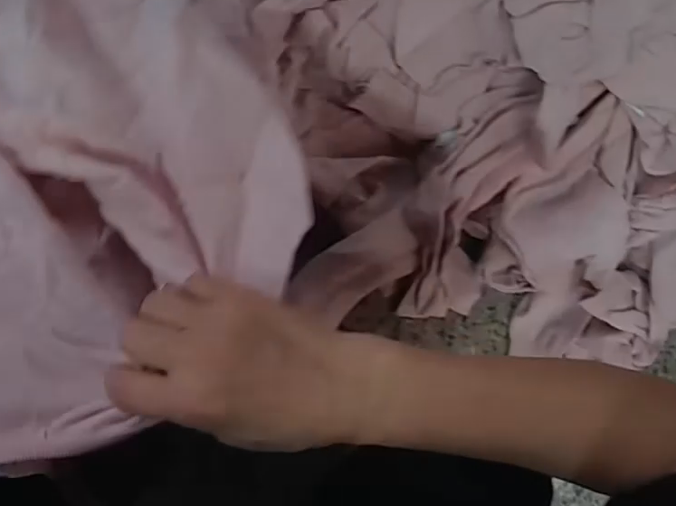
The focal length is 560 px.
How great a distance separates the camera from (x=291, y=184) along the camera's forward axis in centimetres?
33.2

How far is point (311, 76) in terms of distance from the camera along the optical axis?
1.839 ft

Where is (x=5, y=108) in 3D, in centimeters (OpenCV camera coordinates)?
(-22.1, -10.1, 31.8)

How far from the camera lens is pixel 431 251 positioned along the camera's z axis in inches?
22.72

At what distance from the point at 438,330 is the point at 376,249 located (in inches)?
5.91

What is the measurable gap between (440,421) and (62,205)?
302 millimetres

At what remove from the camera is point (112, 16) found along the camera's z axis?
362 millimetres

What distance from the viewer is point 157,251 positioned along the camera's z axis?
0.325m

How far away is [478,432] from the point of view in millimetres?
244

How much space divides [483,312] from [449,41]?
0.334m

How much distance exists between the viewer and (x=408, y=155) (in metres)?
0.594

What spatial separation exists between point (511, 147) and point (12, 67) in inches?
18.61

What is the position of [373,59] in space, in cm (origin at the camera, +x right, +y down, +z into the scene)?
(3.8, -18.7, 51.6)

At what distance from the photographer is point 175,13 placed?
1.191 ft

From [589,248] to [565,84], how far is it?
17.0cm

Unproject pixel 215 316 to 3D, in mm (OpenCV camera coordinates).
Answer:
(-57, 30, 257)

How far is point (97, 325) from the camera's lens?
296mm

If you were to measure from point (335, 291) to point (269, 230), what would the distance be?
11.70 inches
